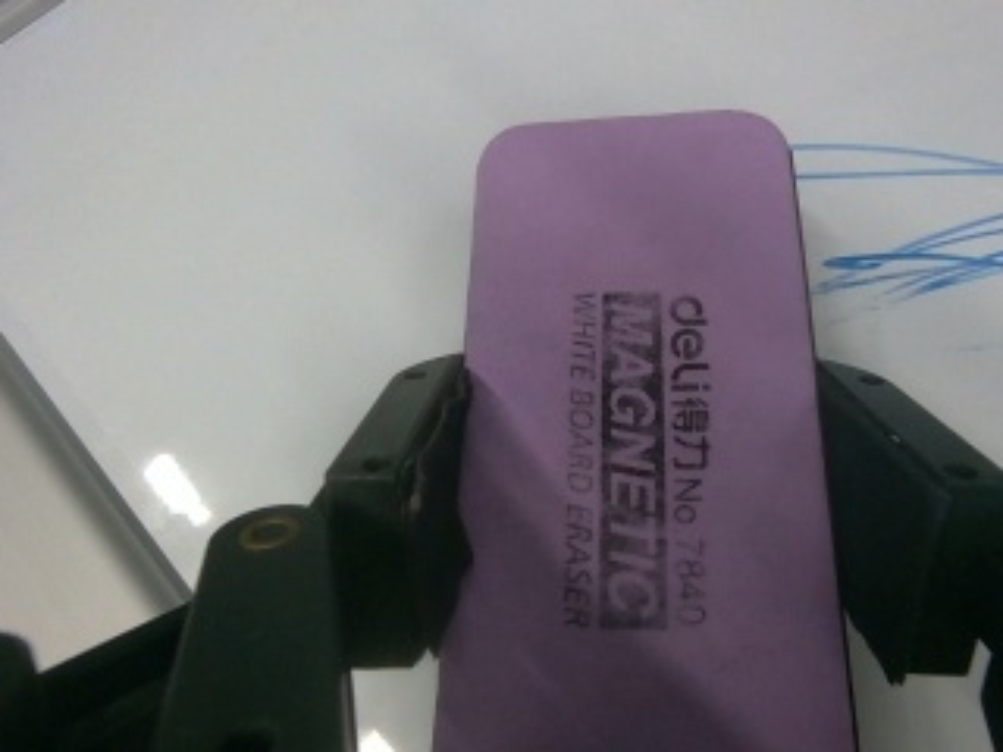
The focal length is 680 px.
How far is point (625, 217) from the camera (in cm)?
9.1
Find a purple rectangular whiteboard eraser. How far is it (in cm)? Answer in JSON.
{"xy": [647, 628], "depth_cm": 7.7}
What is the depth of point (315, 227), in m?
0.14
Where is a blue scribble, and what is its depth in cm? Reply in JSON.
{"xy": [938, 261], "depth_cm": 13.0}
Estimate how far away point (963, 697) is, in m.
0.11
